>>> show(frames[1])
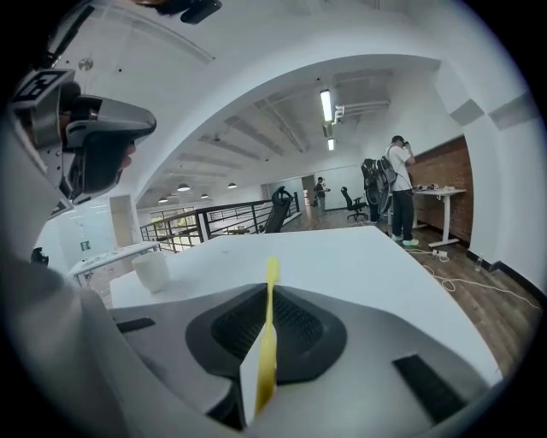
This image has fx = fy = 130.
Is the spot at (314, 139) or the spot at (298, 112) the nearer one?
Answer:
spot at (298, 112)
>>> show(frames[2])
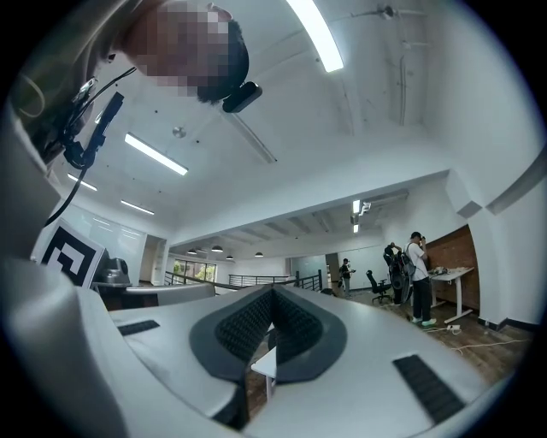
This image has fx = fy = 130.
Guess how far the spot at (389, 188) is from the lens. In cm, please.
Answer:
123
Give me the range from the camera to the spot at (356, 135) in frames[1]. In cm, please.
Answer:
361
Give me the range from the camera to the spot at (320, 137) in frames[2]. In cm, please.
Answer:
191
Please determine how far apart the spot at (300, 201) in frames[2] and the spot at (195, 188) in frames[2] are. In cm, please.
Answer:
303
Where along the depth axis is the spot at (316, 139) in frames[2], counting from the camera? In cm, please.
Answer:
195
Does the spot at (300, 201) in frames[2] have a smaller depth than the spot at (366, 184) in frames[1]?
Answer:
yes
